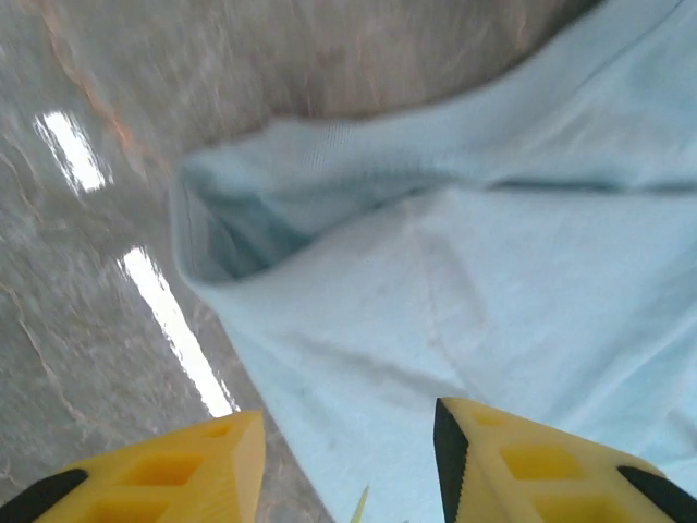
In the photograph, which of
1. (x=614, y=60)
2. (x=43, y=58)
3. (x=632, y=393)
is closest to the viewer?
(x=43, y=58)

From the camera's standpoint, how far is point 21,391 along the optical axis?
173mm

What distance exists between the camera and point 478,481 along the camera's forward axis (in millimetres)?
63

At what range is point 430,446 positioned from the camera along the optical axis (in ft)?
0.656

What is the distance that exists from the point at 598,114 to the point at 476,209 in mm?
60

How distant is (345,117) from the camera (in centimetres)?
15.3

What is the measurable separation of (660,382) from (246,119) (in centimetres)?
22.8

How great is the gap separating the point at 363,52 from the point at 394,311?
0.094 m

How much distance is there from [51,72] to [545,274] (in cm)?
19.4

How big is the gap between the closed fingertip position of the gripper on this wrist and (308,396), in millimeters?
90

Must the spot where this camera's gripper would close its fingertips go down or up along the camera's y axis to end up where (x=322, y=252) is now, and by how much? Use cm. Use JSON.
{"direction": "up", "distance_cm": 3.8}

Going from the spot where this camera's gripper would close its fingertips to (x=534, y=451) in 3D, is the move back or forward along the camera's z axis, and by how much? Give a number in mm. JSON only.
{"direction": "back", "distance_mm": 23}

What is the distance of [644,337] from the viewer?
197mm

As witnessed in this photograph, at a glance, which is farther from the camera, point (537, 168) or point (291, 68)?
point (537, 168)

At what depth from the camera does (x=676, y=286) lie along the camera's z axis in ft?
0.625

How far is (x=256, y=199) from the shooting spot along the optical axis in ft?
0.513

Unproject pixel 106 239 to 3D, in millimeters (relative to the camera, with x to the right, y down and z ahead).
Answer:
(-87, -9, 156)

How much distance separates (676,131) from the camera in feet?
0.556

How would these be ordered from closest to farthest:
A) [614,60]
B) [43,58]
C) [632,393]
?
1. [43,58]
2. [614,60]
3. [632,393]

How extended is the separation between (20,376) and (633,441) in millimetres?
290

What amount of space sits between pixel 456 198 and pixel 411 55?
0.175 feet

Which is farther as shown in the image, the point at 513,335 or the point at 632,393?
the point at 632,393

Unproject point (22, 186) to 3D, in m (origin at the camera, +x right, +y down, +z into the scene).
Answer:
(-0.111, -0.026, 0.147)

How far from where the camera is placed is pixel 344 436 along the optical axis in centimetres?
19.1

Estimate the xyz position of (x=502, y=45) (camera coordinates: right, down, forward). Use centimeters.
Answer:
(5.7, -7.7, 15.1)

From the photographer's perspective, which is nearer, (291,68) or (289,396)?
(291,68)

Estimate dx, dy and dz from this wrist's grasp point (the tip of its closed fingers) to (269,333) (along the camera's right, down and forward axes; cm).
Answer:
(-2.8, -0.9, 6.3)
